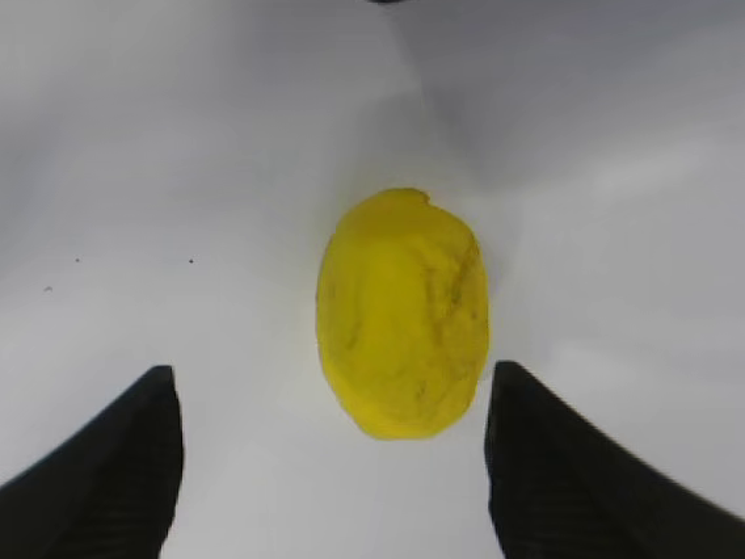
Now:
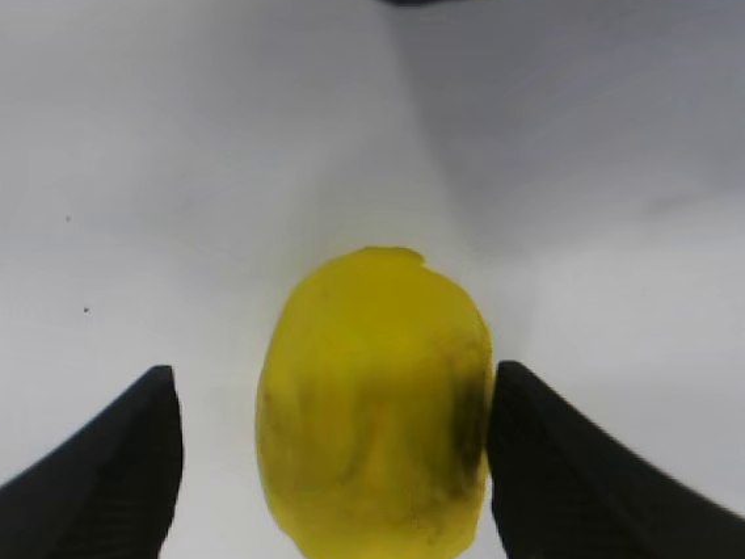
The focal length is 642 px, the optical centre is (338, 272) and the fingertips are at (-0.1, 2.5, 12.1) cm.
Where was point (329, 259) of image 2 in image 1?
[360, 200]
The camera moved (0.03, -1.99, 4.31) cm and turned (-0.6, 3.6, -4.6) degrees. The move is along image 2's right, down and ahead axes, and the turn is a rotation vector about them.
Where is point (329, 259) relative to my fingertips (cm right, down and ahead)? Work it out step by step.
In image 1: (360, 200)
Lens distortion: small
With the camera's turn undone = (360, 200) rotated by (0.6, -3.6, 4.6) degrees = (326, 194)
Shift in y = 194 - 259 = -65 px
Pixels from centre = 194 - 272 = -78 px
Depth = (focal length * move down - pixels from centre * move ahead) / shift = (642 * (-1.99) - (-78) * 4.31) / (-65) = (-1277.58 - (-336.18)) / (-65) = -941.4 / (-65) = 14.5 cm
Right of the camera = (x - centre x) * depth / focal length = (329 - 338) * 14.5 / 642 = -0.2 cm
Down from the camera = (y - centre y) * depth / focal length = (259 - 272) * 14.5 / 642 = -0.3 cm
From the fingertips = (right, down, depth) - fingertips = (-0.2, -0.3, 14.5) - (-0.1, 2.5, 12.1) = (-0.1, -2.8, 2.4) cm
Between the fingers? no
